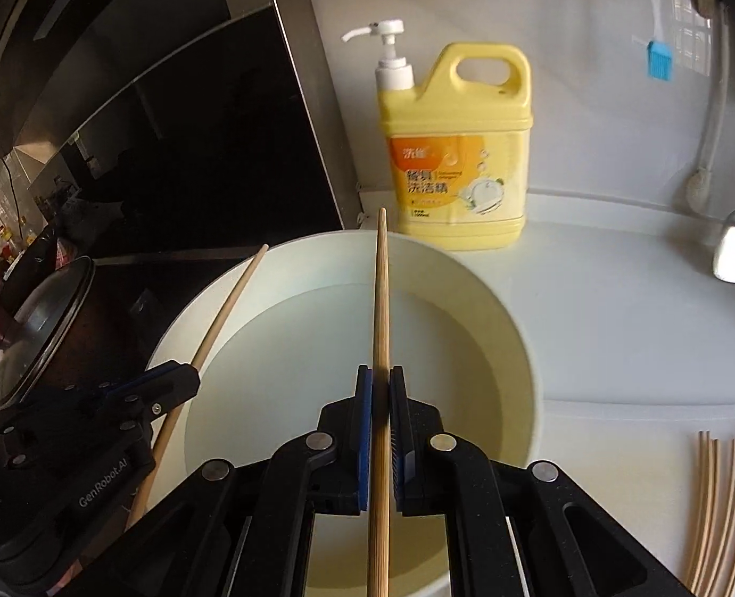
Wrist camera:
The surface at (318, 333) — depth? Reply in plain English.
Estimated at 285mm.
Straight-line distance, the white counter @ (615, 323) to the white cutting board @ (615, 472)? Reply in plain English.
Best guess: 146mm.
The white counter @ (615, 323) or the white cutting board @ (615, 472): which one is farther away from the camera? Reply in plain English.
It's the white counter.
